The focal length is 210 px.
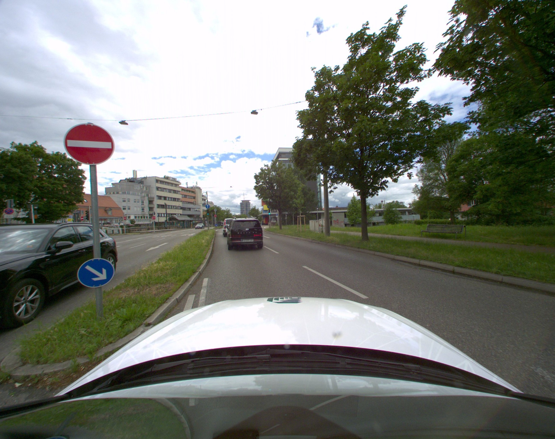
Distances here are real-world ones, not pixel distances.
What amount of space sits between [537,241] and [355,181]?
828cm

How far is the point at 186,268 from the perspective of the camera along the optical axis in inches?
235

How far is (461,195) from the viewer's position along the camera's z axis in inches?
1081

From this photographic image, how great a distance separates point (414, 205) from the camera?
40334 millimetres

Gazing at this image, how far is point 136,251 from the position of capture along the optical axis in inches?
439

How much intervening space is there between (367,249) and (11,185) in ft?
105

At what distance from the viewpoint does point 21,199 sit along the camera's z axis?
21.0m

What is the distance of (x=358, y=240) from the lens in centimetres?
1199

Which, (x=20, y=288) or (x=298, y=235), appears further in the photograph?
(x=298, y=235)

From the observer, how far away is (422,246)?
340 inches

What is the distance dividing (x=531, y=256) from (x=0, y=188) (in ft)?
115

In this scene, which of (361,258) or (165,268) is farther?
(361,258)

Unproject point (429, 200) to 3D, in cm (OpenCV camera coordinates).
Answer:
(2769, -323, 3880)

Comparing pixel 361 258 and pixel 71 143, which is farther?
pixel 361 258

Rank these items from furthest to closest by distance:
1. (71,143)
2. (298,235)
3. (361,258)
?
(298,235) > (361,258) > (71,143)

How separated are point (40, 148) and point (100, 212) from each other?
76.1 m

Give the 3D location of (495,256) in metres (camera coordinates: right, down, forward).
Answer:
(6.31, 1.11, 6.12)

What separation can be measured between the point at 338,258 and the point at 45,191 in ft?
109

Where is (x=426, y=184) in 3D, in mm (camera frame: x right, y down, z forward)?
(28701, -6632, 40974)

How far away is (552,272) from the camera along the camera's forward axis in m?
4.52

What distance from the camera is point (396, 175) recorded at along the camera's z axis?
13078 mm

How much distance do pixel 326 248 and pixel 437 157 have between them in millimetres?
6261

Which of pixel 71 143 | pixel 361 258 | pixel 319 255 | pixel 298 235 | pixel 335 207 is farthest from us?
pixel 335 207
